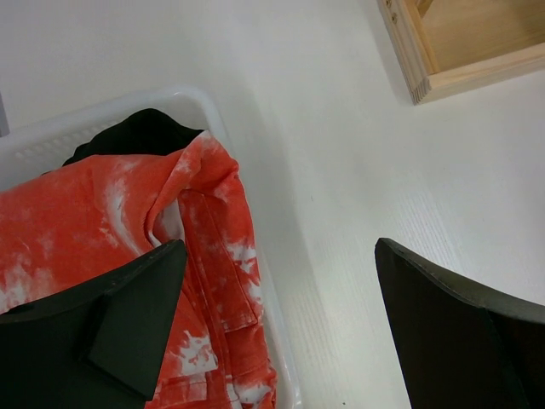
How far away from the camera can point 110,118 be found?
13.04 inches

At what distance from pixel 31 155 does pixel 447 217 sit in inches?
18.68

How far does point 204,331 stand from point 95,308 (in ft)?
0.68

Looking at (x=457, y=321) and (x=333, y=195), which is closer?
(x=457, y=321)

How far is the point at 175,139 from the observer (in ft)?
1.05

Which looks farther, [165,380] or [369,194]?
[369,194]

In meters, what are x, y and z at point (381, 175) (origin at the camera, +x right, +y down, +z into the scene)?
(0.131, -0.038, 0.418)

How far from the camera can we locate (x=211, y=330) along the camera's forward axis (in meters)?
0.30

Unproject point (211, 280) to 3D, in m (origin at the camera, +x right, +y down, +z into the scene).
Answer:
(-0.060, 0.070, 0.307)

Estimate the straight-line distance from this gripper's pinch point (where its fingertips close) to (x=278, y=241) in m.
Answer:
0.26

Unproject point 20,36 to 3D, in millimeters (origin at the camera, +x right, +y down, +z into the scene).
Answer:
(-353, -232, 453)

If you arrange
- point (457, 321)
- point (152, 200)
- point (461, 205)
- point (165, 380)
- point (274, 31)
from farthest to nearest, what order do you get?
point (274, 31) > point (461, 205) > point (165, 380) > point (152, 200) > point (457, 321)

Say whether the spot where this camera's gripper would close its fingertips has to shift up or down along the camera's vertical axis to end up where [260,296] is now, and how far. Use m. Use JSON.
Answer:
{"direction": "down", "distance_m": 0.061}

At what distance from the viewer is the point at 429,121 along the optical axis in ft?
1.39

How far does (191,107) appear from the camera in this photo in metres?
0.33

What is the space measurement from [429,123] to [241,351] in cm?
35.2

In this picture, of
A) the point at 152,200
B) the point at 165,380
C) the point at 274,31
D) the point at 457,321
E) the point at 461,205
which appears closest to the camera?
the point at 457,321

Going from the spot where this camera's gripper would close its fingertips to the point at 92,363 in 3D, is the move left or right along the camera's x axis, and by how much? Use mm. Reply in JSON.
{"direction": "left", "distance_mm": 45}

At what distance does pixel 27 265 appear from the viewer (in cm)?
28.6

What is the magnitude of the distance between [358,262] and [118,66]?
0.41 metres

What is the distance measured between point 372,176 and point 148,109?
269mm

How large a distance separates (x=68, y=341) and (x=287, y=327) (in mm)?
354

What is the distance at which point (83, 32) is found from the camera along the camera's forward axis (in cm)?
45.2

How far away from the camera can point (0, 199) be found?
0.29m

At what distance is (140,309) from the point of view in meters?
0.10

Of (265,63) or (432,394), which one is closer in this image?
(432,394)

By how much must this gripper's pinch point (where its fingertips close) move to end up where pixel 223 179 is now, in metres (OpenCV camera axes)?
(-0.047, -0.041, 0.139)
